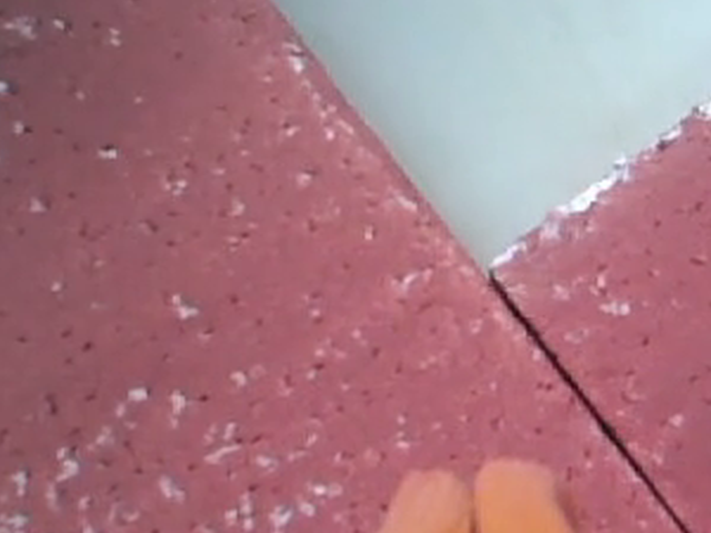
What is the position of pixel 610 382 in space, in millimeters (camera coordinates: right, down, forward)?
(40, 18, 182)

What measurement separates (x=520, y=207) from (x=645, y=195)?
0.177 feet

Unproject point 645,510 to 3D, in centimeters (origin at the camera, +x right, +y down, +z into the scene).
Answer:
(4.6, 3.9, 18.1)

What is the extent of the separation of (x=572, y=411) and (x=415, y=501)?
84 millimetres

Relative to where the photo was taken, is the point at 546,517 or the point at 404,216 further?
the point at 404,216

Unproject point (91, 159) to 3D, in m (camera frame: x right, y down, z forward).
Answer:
(-0.043, -0.018, 0.199)

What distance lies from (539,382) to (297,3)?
0.11 metres

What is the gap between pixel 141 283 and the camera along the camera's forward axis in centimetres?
19.5

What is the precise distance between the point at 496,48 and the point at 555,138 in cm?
2.3

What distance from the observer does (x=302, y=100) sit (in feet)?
0.64

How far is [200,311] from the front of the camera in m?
0.19

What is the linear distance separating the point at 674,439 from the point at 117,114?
10.5 centimetres

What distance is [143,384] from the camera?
0.634 feet

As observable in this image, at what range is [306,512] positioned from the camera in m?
0.19

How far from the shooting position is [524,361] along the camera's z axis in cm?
18.6

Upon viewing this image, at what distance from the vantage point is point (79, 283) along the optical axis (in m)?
0.20

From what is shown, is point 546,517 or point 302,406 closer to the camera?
point 546,517

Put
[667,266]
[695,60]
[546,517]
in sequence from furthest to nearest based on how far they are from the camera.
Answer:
1. [695,60]
2. [667,266]
3. [546,517]

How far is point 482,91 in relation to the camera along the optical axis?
241 mm

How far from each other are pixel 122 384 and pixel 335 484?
38 millimetres

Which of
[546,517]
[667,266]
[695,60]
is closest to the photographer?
[546,517]

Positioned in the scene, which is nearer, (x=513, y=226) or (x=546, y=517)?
(x=546, y=517)

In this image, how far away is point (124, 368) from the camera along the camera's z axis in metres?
0.19
